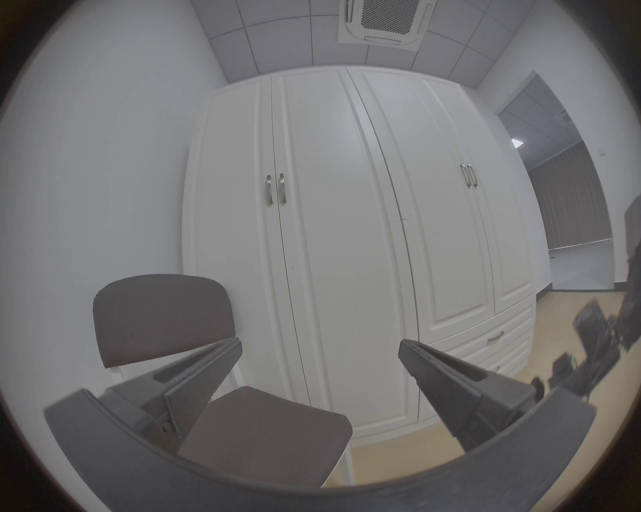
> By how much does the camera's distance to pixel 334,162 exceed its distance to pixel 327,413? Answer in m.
0.255
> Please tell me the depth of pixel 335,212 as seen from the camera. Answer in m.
0.544
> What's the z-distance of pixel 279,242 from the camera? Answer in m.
0.538
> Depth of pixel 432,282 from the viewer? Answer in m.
0.523
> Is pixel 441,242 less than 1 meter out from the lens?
Yes
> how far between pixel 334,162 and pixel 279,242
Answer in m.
0.338
